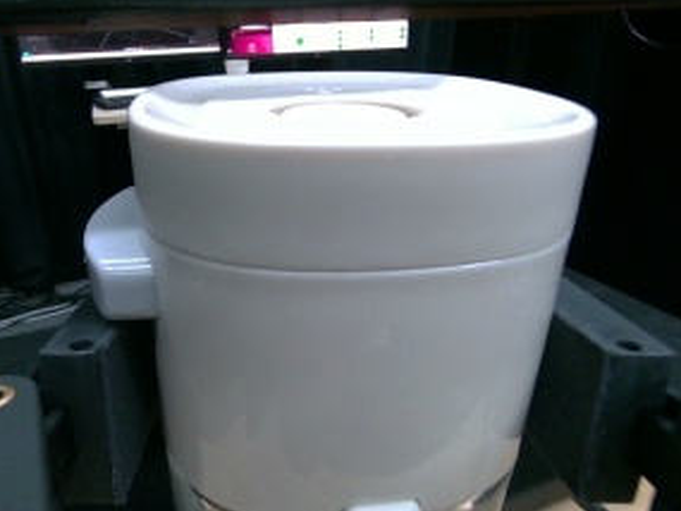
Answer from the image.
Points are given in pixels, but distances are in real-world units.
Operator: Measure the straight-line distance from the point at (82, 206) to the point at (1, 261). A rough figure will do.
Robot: 0.3 m
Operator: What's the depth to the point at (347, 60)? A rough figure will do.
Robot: Looks like 1.7 m.
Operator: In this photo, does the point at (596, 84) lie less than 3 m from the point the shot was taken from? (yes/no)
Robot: yes
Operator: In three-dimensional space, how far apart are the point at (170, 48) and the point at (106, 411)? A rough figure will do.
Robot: Roughly 1.7 m.
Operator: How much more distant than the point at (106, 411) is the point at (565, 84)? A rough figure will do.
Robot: Depth difference is 1.3 m.
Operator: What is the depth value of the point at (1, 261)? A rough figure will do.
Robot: Around 1.7 m.
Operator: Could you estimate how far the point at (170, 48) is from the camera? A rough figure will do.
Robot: The camera is 1.5 m from the point at (170, 48).
